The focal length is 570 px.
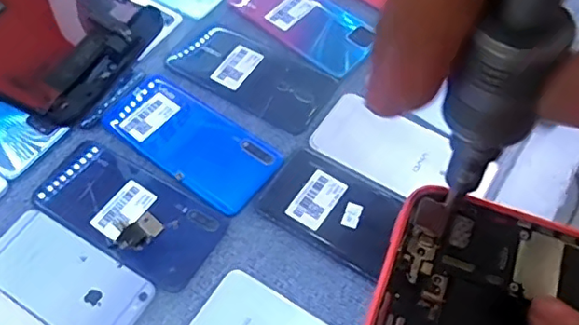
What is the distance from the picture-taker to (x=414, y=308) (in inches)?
5.63

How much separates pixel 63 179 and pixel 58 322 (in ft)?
0.413

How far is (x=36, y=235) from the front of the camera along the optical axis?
1.473 ft

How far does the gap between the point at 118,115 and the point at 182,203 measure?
11.5 centimetres

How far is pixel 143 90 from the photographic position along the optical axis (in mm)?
525

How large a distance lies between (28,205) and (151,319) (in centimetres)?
15.0

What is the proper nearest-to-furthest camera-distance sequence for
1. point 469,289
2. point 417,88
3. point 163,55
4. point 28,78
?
point 417,88, point 469,289, point 28,78, point 163,55

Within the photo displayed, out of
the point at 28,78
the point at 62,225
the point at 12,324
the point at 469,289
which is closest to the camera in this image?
the point at 469,289

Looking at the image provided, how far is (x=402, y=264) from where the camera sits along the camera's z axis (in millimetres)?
146

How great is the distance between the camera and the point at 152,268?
0.436m

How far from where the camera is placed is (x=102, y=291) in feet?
1.390

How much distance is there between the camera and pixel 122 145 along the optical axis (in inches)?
19.53

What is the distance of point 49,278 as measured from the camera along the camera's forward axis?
42.9 cm

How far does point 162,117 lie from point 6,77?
32.9cm

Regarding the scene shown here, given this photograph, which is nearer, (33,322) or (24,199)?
(33,322)

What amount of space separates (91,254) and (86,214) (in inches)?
1.44

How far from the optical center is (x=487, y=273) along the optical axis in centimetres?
14.5

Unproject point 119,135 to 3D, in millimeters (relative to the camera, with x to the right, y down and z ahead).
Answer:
(-152, -24, 502)

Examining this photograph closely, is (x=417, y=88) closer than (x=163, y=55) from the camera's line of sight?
Yes

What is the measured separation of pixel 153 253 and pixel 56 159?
134 millimetres

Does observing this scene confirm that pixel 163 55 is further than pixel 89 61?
Yes

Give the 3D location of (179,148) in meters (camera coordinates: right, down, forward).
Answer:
(-0.098, -0.012, 0.499)

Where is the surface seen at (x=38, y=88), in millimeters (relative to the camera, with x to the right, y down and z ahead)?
(-80, -24, 178)
